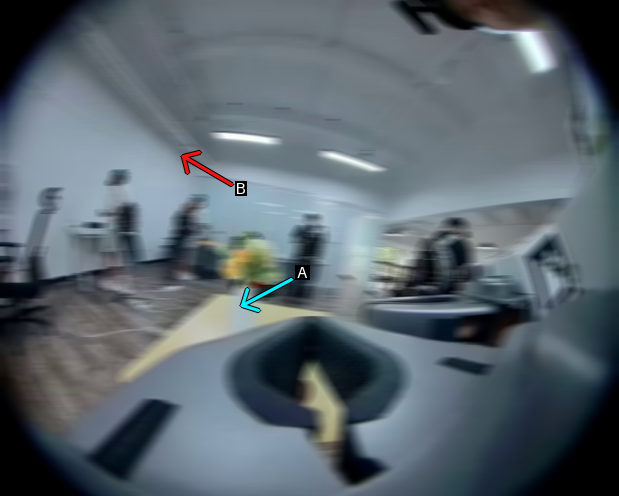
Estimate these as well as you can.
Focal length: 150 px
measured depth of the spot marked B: 9 ft.
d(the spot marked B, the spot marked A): 15 ft.
